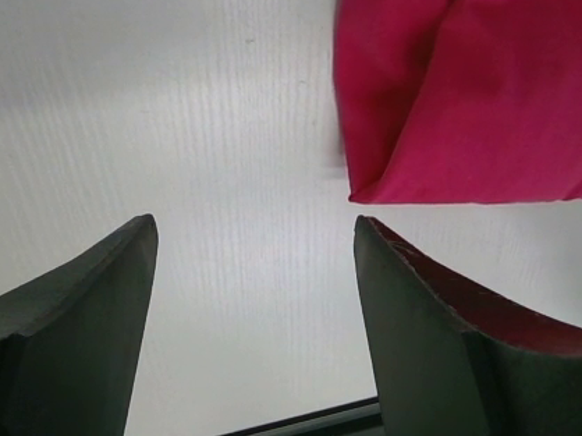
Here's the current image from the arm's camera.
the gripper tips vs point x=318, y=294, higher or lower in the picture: Higher.
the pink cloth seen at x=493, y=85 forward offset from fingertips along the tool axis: 103 mm.
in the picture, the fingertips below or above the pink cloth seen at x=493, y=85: Below.
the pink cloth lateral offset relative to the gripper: Right 108 mm.
